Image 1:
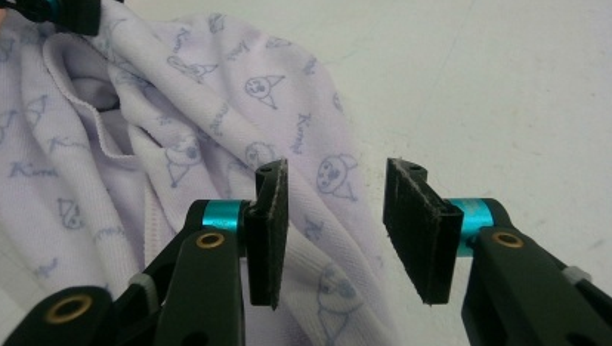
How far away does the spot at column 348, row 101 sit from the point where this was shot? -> ~23.2cm
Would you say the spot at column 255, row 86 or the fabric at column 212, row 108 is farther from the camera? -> The spot at column 255, row 86
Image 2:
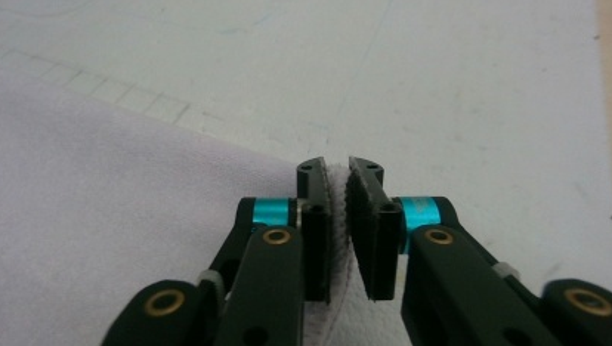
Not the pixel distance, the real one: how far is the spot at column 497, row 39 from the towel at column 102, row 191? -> ~22.7cm
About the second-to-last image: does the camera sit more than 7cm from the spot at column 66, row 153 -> Yes
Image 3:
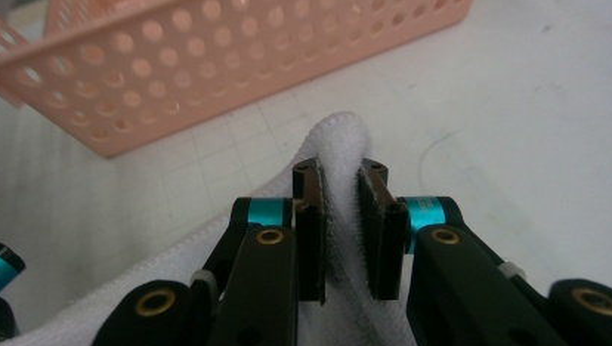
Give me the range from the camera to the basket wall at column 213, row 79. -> ~18.8cm
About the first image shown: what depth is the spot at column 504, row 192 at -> ~17.0cm
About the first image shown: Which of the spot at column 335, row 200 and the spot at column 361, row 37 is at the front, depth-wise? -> The spot at column 335, row 200
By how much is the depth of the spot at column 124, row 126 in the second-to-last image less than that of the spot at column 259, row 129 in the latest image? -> 4.1cm
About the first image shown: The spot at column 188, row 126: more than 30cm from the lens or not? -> No
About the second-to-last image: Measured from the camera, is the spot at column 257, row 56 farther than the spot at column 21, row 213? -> Yes
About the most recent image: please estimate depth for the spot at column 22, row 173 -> ~21.4cm
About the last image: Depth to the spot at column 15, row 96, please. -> ~15.4cm
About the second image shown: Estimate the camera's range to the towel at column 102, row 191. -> ~14.1cm
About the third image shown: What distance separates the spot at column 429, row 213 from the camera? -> ~7.9cm
